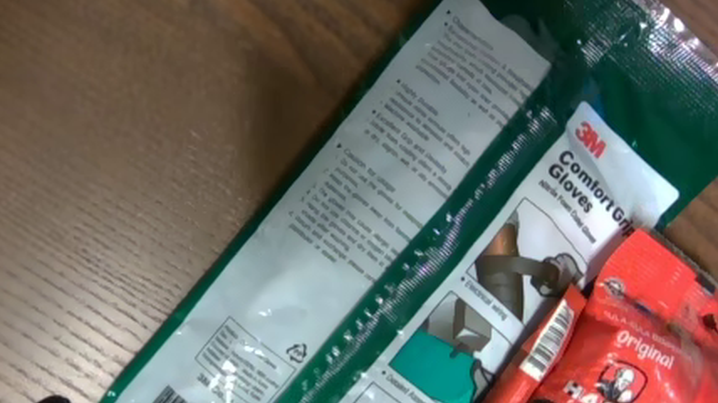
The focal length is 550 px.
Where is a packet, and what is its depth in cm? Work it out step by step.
Pixel: (547, 120)
Opposite edges: (292, 179), (492, 375)
Apparent size = sqrt((492 - 292)**2 + (375 - 179)**2) = 280 px
Actual size ~ 11.3 cm
Depth = focal length * actual size / apparent size = 550 * 11.3 / 280 = 22.2 cm
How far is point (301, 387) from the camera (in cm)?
21.5
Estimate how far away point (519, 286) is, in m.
0.218
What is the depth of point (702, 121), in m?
0.219
